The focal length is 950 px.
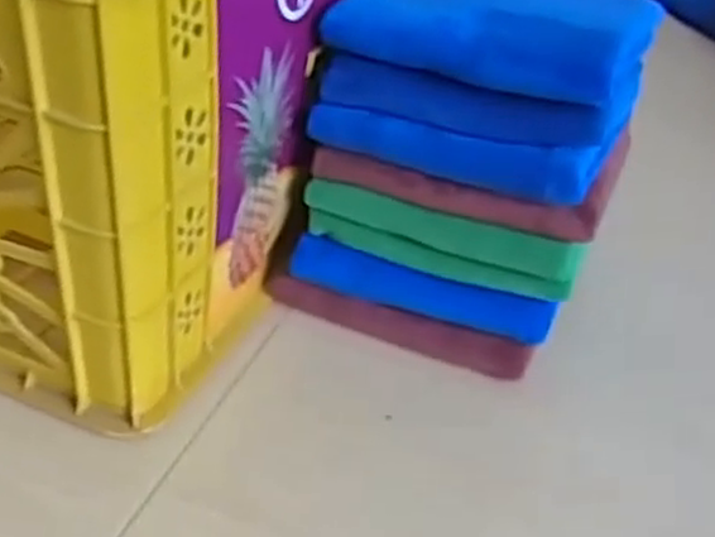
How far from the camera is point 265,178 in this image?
0.581 m

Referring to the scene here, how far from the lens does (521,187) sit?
534mm

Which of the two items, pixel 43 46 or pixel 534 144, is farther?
pixel 534 144

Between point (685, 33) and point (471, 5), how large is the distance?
2.296 feet

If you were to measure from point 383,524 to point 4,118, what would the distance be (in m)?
0.291

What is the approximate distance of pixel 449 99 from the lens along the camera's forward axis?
534mm

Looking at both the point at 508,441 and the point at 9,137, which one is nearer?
the point at 9,137

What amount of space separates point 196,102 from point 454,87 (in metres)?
0.148

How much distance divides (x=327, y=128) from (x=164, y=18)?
16.0 cm

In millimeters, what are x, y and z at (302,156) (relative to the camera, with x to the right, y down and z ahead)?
(-35, -72, 604)

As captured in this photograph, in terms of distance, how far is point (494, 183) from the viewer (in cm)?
54.1

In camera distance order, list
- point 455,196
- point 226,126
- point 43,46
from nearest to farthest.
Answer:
point 43,46 < point 226,126 < point 455,196

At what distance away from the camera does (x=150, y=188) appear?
0.464m

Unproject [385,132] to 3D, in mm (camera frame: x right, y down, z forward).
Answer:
(17, -80, 553)

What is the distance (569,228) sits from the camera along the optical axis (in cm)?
54.0

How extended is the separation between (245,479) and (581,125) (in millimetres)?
269

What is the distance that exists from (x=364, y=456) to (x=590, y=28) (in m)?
0.279

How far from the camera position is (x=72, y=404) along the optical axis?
546 mm

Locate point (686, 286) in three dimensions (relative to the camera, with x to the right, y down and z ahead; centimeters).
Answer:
(23.6, 1.3, 68.0)

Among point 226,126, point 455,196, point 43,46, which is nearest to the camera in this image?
point 43,46

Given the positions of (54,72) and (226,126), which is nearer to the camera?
(54,72)

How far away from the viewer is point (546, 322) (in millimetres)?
577

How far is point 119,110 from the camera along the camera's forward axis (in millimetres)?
421
